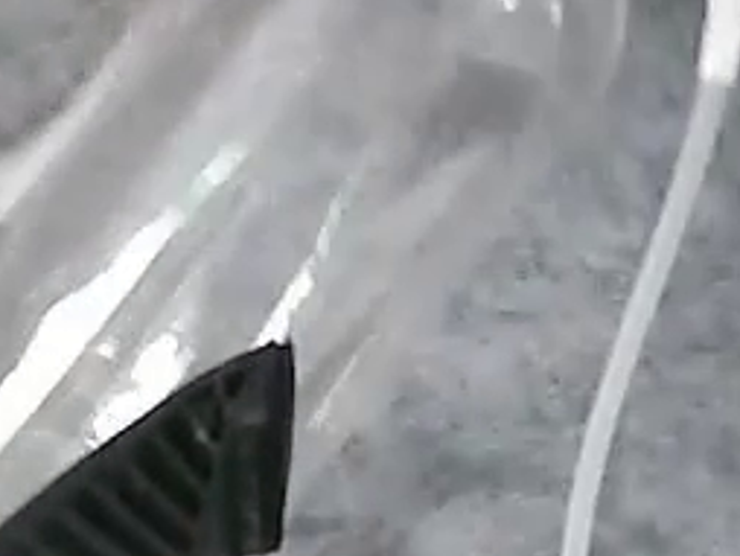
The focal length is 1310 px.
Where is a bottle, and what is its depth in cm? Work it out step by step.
Location: (304, 138)
Edge pixels: (121, 46), (449, 284)
Span in the image = sqrt((449 - 121)^2 + (284 - 46)^2) = 405 px
Actual span ≈ 5.0 cm
Depth = focal length * actual span / span in the image = 1310 * 5.0 / 405 = 16.2 cm
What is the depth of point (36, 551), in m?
0.099
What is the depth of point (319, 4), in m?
0.158
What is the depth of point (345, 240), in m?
0.163
